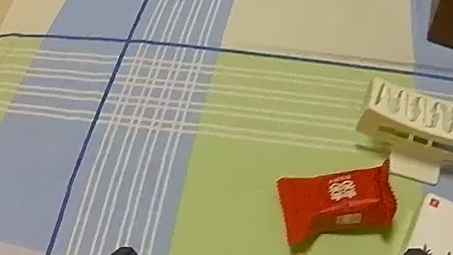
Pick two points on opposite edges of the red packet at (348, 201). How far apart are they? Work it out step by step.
Actual size ≈ 6.3 cm
Endpoints: (282, 215), (393, 193)
Apparent size = √((393 - 282)² + (215 - 193)²) = 113 px
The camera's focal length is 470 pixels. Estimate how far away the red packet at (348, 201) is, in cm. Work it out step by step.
Distance = focal length × actual size / apparent size = 470 × 6.3 / 113 = 26.2 cm
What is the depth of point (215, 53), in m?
0.34
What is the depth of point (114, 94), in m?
0.32
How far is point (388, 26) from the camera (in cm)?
36.2
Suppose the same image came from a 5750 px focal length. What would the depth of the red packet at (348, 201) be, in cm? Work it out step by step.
Distance = focal length × actual size / apparent size = 5750 × 6.3 / 113 = 320.6 cm
